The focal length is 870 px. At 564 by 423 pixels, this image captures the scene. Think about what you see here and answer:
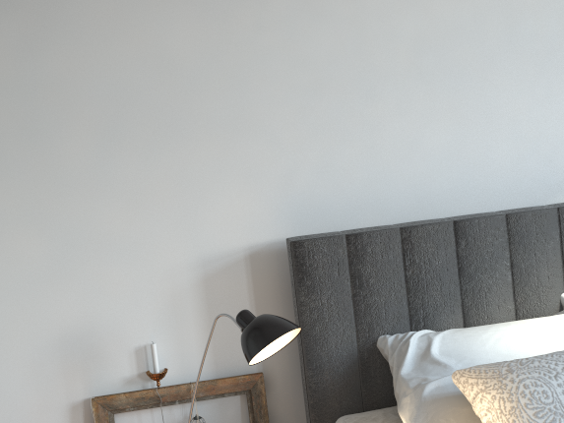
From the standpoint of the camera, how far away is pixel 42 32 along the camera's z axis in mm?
2608

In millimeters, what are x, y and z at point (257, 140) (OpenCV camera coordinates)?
(-76, -222, 2711)

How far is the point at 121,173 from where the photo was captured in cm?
267

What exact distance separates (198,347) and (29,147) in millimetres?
800

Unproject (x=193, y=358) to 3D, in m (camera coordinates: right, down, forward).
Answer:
(-0.28, 0.46, 2.74)

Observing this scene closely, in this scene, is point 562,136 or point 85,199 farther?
point 562,136

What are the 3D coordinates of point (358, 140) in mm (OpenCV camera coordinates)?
(243, -226, 2750)

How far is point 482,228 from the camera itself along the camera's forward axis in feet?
8.69

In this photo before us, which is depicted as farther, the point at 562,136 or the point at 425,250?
the point at 562,136

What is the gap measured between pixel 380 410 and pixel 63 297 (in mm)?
1012

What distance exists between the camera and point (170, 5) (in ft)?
8.69

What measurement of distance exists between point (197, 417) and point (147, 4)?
4.17 feet

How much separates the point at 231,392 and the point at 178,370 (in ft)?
0.59

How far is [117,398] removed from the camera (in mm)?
2682

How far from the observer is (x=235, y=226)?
2.72 metres

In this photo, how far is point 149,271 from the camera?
2.70m

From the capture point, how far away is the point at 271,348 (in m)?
2.24

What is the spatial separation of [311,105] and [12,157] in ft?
3.02

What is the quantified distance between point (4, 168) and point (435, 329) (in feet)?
4.54

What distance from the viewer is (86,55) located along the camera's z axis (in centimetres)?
263
